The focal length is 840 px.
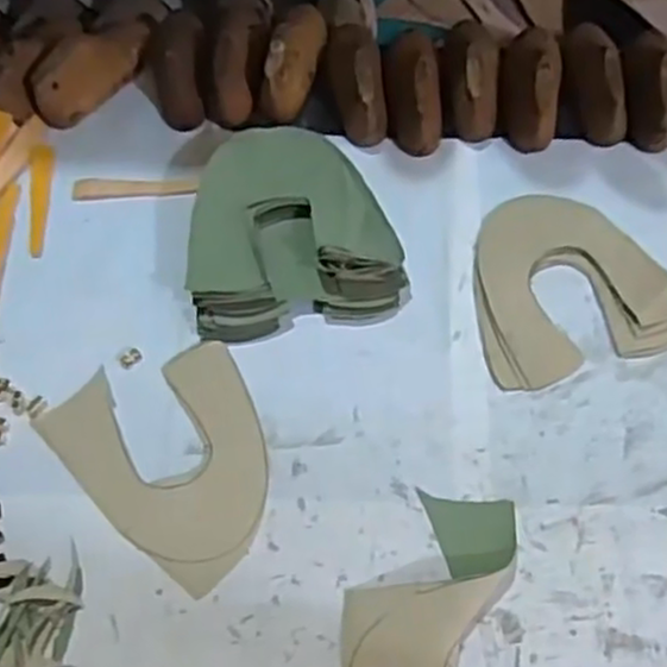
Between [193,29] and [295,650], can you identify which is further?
[193,29]

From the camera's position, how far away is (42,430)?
0.668 metres

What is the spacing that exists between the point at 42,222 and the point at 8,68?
0.141 metres

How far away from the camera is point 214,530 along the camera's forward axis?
61.6 cm

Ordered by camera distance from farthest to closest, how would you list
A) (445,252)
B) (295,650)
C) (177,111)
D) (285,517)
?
(177,111) > (445,252) > (285,517) > (295,650)

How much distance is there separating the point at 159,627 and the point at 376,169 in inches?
17.37

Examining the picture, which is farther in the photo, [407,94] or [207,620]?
[407,94]

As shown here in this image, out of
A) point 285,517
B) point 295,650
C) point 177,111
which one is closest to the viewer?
point 295,650

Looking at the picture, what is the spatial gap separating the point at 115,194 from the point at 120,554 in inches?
13.43

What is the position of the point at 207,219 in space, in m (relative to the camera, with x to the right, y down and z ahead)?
(-0.102, -0.089, 0.711)

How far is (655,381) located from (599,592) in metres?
0.184

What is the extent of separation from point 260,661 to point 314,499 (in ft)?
0.411

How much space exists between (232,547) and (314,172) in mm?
324

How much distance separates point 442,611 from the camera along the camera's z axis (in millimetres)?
566

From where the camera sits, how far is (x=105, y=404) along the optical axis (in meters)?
0.677

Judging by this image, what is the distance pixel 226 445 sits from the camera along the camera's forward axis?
25.64 inches

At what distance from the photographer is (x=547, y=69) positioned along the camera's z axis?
29.85 inches

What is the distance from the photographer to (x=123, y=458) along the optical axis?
651mm

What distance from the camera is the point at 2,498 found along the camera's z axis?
2.101 feet

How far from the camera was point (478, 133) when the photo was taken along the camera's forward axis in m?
0.782

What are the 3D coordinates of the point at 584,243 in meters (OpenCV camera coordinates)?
(0.215, -0.073, 0.724)

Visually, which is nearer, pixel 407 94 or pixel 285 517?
pixel 285 517

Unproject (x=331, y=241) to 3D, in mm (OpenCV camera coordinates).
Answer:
(-1, -70, 698)
